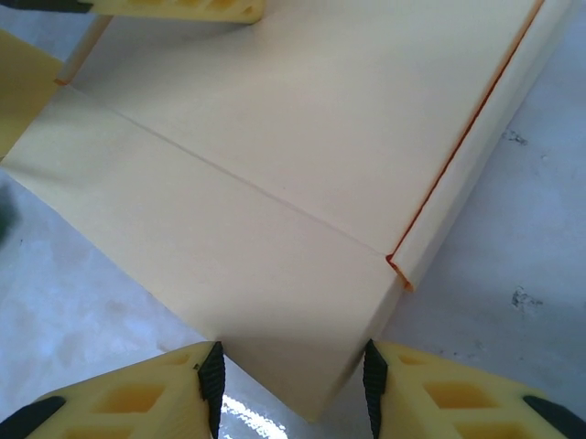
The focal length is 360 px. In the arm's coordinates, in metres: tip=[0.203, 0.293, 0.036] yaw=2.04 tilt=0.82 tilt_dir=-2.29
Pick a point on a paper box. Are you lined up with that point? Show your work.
Paper box: at (275, 182)
Going straight down, the gripper lands at: (295, 359)
Gap right in the image ≈ -0.002 m
Gap up in the image ≈ 0.047 m
Image right, in the arm's axes = (cos(yaw), sin(yaw)) = (cos(2.04), sin(2.04)) = (-0.452, 0.892)
Image up, in the arm's axes = (-sin(yaw), cos(yaw)) = (-0.892, -0.452)
Move = gap right × image right + gap up × image up = -0.002 × (-0.452, 0.892) + 0.047 × (-0.892, -0.452) = (-0.041, -0.023) m
Target = tip + move = (0.203, 0.293) + (-0.041, -0.023) = (0.162, 0.270) m
Distance to move = √((-0.041)² + (-0.023)²) = 0.047 m
Lined up (within 0.02 m)? 0.047 ≥ 0.02, so no
